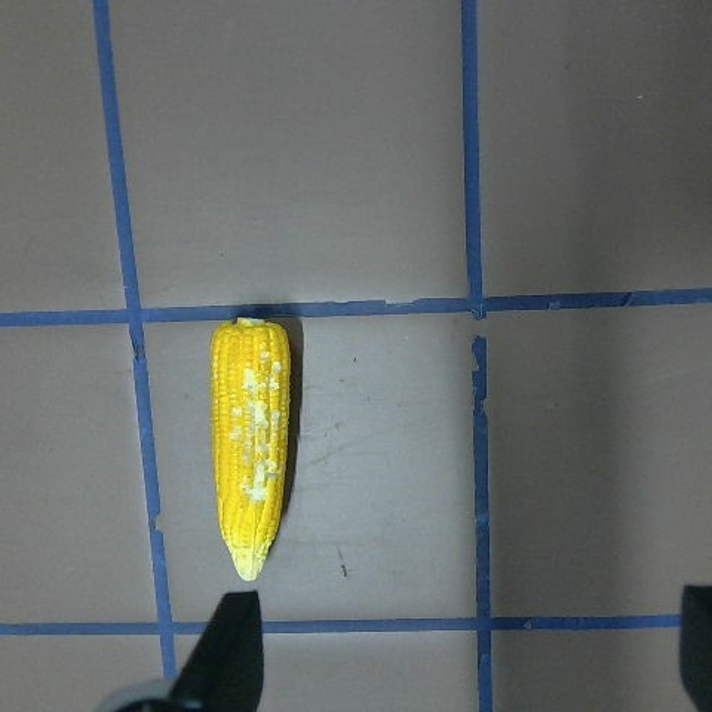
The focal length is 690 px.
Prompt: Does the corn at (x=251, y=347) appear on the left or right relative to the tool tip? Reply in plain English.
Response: From the hand's current position, the corn is to the left.

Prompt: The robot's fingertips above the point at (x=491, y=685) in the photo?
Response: Yes.

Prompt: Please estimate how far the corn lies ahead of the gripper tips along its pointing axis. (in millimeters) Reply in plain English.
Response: To be level with the corn, the gripper must still advance 289 millimeters.

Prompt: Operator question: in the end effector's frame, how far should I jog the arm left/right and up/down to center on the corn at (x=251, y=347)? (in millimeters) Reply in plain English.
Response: The sideways and vertical offset from the gripper's axis to the corn at (x=251, y=347) is 118 millimeters left and 32 millimeters up.

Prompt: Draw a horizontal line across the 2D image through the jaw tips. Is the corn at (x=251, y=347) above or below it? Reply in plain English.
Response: In the 2D image, the corn at (x=251, y=347) is above the jaw tips.

